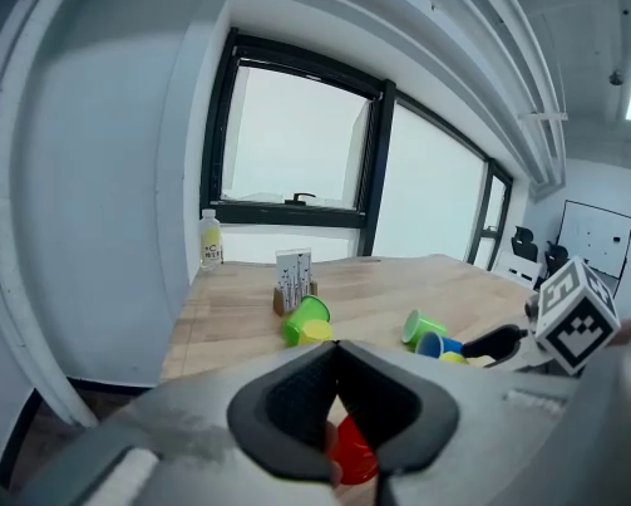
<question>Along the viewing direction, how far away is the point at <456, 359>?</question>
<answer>I'd say 20.8 cm.</answer>
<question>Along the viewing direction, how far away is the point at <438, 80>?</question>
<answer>I'd say 69.0 cm.</answer>
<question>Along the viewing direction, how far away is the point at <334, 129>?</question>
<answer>I'd say 95.5 cm.</answer>
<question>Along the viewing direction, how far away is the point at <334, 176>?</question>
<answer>I'd say 105.0 cm.</answer>
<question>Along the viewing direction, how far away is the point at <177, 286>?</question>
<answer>I'd say 58.9 cm.</answer>
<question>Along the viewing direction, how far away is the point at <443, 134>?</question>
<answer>I'd say 119.6 cm.</answer>
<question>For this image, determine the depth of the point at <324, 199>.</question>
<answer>107.6 cm or so.</answer>
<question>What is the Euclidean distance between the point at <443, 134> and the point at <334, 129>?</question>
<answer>It's about 100.7 cm.</answer>
